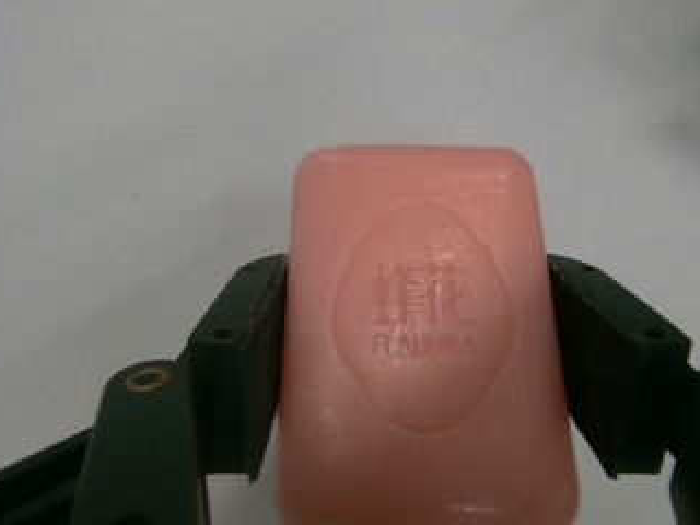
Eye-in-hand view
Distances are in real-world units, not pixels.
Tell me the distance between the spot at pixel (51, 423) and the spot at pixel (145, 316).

3.5 cm

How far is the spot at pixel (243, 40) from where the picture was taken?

18.1 cm

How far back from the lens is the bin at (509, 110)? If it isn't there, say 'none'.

none

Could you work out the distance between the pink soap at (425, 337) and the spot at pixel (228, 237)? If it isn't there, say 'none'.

9.1 cm

